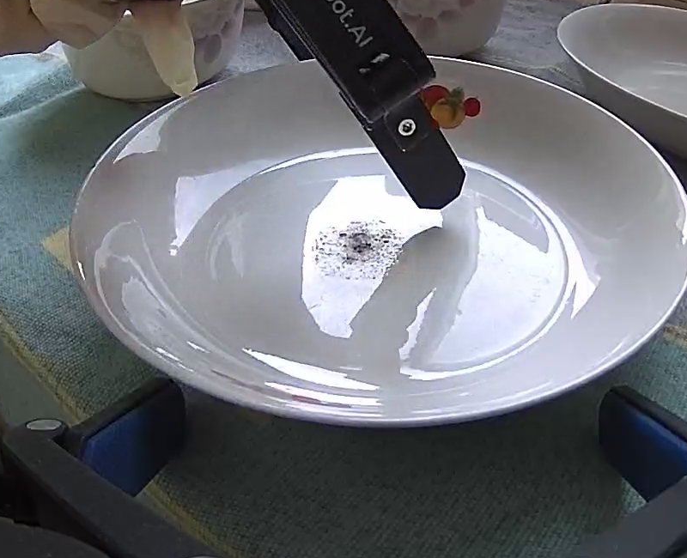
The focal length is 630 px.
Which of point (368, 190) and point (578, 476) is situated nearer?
point (578, 476)

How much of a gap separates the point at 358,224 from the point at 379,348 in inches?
2.13

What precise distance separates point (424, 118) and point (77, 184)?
148mm

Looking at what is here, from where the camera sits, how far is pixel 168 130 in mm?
216

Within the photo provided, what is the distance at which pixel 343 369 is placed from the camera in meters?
0.161

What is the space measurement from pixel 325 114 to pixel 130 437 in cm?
16.6

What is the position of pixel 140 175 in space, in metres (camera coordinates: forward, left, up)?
(0.200, 0.067, 0.033)

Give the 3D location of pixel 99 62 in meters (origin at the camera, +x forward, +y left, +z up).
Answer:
(0.267, 0.114, 0.097)

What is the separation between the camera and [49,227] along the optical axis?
0.220 m

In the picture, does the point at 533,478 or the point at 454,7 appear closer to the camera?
the point at 533,478

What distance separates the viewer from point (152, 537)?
66 mm

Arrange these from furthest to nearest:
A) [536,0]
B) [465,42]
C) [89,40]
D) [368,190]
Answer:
[536,0] → [465,42] → [368,190] → [89,40]

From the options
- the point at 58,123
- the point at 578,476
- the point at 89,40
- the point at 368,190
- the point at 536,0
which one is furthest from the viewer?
the point at 536,0

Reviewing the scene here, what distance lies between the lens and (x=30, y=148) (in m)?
0.264

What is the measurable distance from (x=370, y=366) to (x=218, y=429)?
0.041 meters

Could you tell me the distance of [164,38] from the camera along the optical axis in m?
0.182

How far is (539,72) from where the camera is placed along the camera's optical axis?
312 mm

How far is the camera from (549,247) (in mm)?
194

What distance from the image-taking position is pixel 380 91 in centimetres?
14.3

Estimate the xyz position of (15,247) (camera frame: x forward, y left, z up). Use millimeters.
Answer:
(212, 120, 10)

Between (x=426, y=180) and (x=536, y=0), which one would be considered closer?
(x=426, y=180)

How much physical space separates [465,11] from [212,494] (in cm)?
25.4

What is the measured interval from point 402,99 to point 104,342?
4.24 inches
